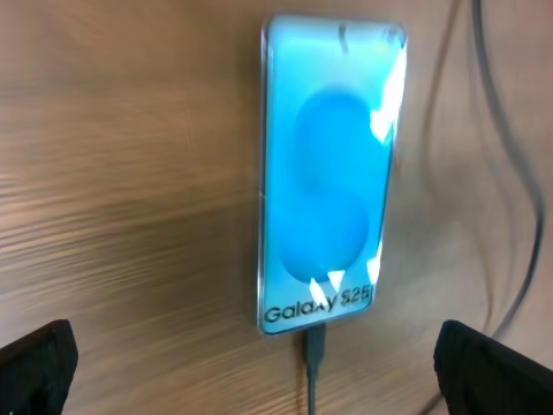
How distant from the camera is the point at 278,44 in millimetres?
145

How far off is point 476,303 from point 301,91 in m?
0.216

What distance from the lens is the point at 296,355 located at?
21.0cm

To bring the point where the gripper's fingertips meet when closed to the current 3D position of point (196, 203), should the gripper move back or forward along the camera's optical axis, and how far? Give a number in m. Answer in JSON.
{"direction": "forward", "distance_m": 0.062}

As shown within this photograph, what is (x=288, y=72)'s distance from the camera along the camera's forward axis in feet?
0.491

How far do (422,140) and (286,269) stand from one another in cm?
10.2

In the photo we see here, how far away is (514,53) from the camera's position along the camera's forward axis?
0.216 meters

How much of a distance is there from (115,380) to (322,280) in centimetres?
10.7

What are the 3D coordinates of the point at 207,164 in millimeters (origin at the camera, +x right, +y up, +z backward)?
(-28, 18, -154)

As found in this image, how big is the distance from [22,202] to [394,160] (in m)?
0.169

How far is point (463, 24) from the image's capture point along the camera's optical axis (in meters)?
0.193

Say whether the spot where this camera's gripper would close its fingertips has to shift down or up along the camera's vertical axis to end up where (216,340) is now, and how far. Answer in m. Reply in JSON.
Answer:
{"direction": "down", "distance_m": 0.031}

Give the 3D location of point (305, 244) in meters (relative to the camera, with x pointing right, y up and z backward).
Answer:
(0.014, -0.018, -0.180)

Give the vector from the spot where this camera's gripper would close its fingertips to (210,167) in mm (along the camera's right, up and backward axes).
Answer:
(-22, 51, -60)

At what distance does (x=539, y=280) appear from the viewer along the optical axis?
0.308 metres

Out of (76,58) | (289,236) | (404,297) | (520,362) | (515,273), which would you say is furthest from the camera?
(515,273)

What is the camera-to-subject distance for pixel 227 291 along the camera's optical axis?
0.176 meters

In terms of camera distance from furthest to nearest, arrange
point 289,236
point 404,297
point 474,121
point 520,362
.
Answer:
point 404,297
point 474,121
point 289,236
point 520,362

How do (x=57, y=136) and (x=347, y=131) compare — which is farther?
(x=347, y=131)

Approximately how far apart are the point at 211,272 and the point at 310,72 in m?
0.097

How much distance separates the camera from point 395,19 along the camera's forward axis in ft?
0.570

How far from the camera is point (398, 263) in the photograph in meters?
0.225

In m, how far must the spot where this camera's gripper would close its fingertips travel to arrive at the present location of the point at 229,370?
0.111

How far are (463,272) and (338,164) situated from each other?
0.474 feet

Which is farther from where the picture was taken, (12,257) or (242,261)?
(242,261)

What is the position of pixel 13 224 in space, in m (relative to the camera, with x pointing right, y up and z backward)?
(-0.094, -0.006, -0.128)

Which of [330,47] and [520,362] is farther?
[330,47]
